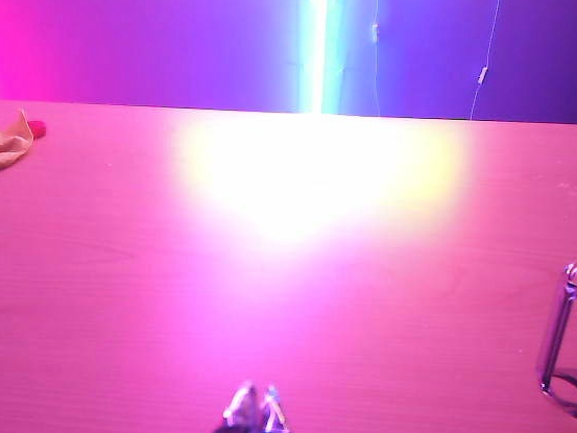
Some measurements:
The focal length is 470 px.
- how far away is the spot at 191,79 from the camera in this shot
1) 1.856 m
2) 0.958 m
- 1
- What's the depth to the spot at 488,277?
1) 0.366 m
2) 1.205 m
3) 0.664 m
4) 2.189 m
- 1
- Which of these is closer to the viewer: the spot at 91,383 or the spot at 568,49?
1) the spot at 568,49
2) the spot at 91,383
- 2
